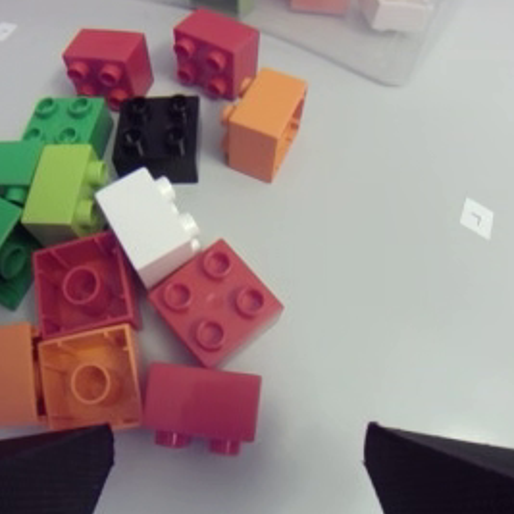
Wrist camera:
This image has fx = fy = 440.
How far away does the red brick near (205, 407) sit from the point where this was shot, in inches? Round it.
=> 5 in, roughly.
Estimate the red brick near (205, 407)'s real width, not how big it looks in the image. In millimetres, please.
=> About 21 mm, judging by the image.
